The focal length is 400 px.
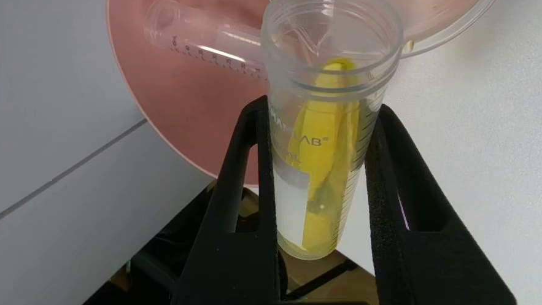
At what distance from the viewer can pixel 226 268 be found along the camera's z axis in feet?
0.247

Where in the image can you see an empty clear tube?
[202,37]

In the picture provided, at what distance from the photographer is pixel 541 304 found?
0.274m

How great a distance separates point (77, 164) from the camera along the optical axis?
388 mm

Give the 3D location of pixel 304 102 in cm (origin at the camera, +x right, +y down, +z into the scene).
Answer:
(0.8, -1.2, 9.6)

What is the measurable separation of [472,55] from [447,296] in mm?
176

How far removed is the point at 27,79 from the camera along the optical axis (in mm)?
288

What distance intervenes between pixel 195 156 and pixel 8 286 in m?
0.280

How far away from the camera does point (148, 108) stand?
0.272 m

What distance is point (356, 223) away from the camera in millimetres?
339

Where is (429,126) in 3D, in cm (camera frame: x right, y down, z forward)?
(10.0, -1.7, 24.5)

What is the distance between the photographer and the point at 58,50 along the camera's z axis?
29.5cm

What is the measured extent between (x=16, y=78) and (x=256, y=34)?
0.176 m

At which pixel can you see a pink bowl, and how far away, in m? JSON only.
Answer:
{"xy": [178, 108], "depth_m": 0.280}

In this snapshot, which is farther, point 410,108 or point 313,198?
point 410,108

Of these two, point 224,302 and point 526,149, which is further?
point 526,149

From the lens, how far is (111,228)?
552mm

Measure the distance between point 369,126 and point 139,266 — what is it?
2.951 ft

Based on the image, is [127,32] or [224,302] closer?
[224,302]
